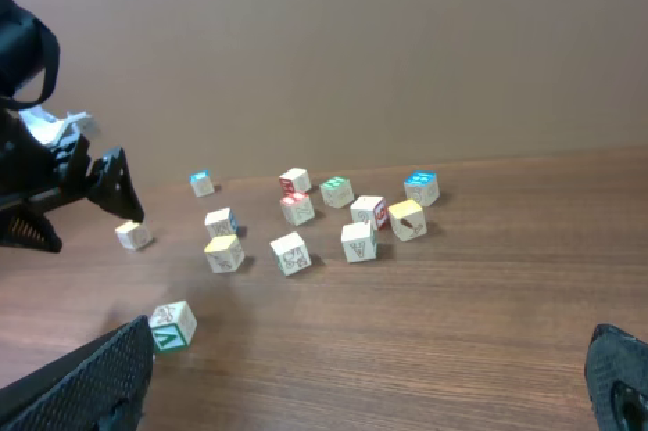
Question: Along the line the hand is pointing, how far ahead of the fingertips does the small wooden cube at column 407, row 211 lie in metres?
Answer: The forward offset of the small wooden cube at column 407, row 211 from the gripper's fingertips along the approach axis is 0.343 m.

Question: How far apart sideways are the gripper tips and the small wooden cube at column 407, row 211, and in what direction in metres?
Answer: The side offset from the fingertips to the small wooden cube at column 407, row 211 works out to 0.036 m right.

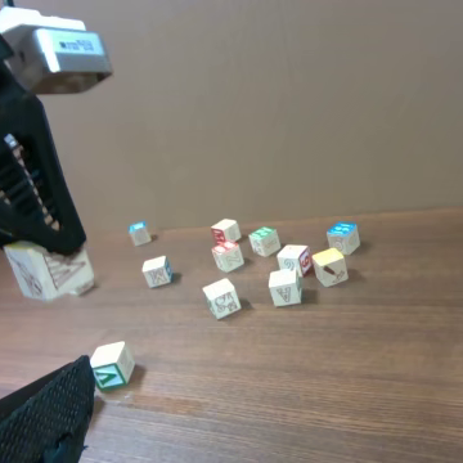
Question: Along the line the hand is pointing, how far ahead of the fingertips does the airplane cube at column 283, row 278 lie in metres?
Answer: The forward offset of the airplane cube at column 283, row 278 from the gripper's fingertips along the approach axis is 0.321 m.

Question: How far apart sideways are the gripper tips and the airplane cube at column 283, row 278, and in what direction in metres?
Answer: The side offset from the fingertips to the airplane cube at column 283, row 278 works out to 0.015 m left.

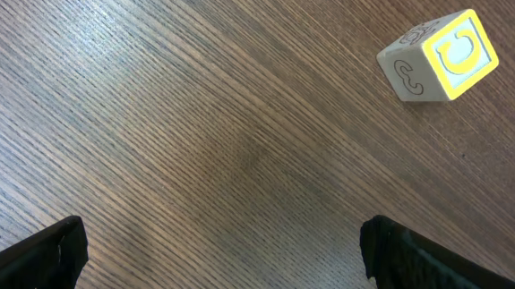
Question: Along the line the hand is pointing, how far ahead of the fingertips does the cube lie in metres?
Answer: The forward offset of the cube from the gripper's fingertips along the approach axis is 0.055 m.

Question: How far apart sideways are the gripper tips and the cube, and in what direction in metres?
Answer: The side offset from the fingertips to the cube works out to 0.092 m right.

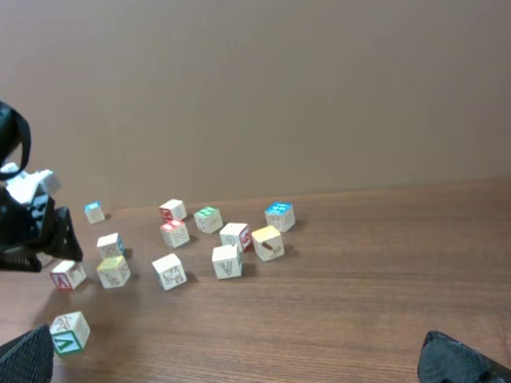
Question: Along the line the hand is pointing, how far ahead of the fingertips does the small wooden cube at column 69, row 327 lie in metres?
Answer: The forward offset of the small wooden cube at column 69, row 327 from the gripper's fingertips along the approach axis is 0.229 m.

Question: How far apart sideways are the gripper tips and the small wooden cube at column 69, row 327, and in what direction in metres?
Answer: The side offset from the fingertips to the small wooden cube at column 69, row 327 works out to 0.172 m left.

